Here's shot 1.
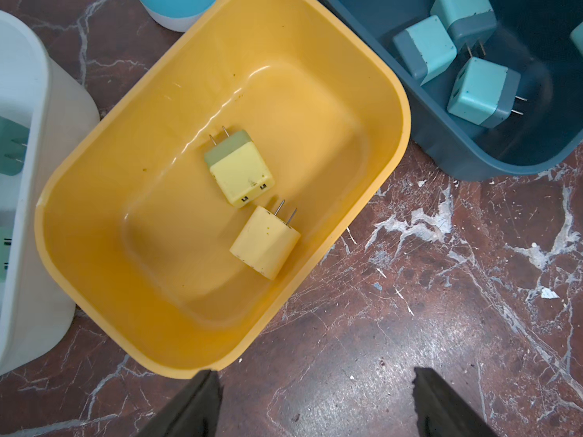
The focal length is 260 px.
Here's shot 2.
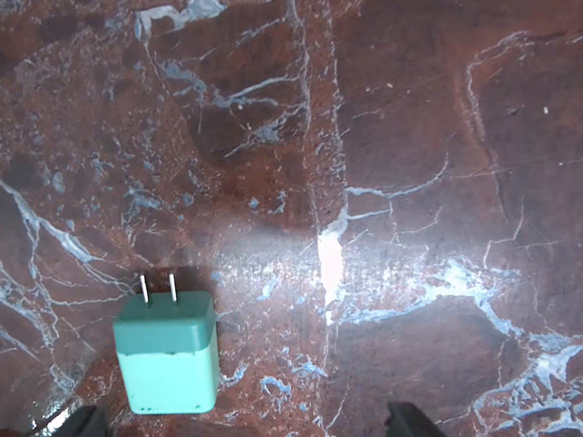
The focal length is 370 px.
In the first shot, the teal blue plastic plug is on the right.
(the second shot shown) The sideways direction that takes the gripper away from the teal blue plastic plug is right.
